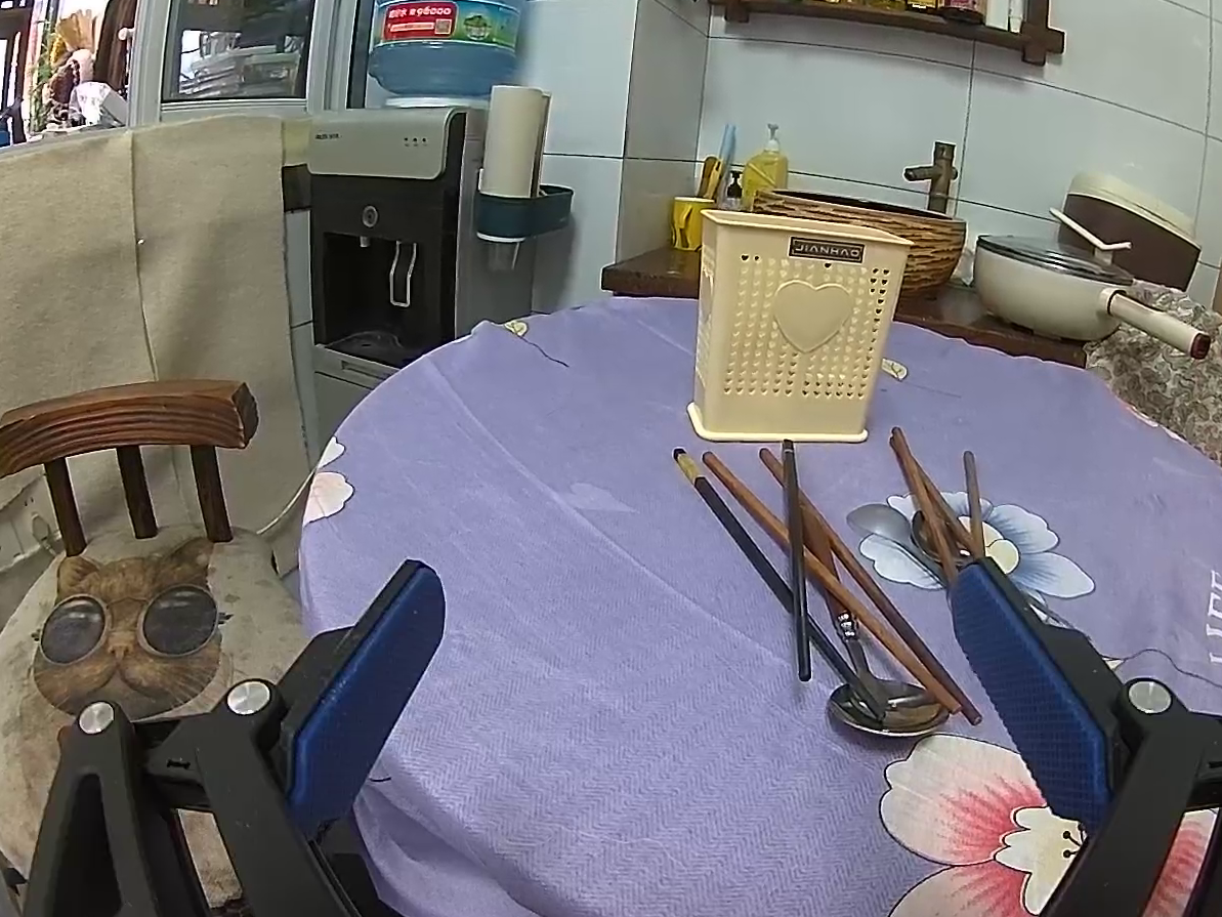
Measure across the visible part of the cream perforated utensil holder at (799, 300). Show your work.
Actual size: about 13.6 cm
Opposite edges: (698, 323), (885, 339)
Size in pixels = sqrt((885 - 698)^2 + (339 - 323)^2) = 188 px
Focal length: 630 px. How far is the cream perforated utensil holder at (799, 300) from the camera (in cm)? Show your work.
Depth = focal length * actual size / size in pixels = 630 * 13.6 / 188 = 45.6 cm
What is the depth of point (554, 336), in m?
0.62
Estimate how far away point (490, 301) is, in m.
1.01
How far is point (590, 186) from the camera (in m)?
1.06
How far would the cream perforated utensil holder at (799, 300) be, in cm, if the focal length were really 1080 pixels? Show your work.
Depth = focal length * actual size / size in pixels = 1080 * 13.6 / 188 = 78.1 cm
